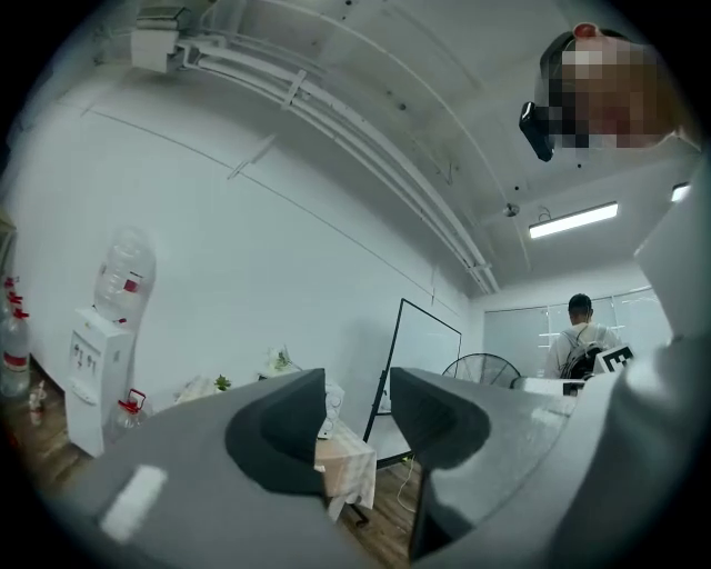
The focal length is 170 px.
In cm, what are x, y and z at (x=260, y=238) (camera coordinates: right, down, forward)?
(-65.7, -33.5, 103.9)

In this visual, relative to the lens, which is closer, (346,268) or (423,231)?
(346,268)

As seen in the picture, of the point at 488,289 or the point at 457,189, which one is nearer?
the point at 457,189

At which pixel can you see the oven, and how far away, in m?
(331, 403), 0.663 m

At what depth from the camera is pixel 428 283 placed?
207.4 centimetres

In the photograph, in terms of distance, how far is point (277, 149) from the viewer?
1.179 m

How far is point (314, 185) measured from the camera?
1.351 meters

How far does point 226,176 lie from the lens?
91.8cm

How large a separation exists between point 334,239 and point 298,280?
48.3cm

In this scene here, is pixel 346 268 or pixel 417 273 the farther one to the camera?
pixel 417 273

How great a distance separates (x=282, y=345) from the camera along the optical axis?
1.021 meters

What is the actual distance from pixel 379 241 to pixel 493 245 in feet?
7.820

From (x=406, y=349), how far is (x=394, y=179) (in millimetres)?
1465

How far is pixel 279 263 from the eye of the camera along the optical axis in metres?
1.094

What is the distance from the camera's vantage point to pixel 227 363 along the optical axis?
2.663ft

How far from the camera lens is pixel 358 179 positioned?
1.683 meters

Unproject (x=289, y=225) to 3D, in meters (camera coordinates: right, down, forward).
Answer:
(-0.502, -0.468, 1.171)

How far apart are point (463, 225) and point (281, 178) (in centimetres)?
259.5
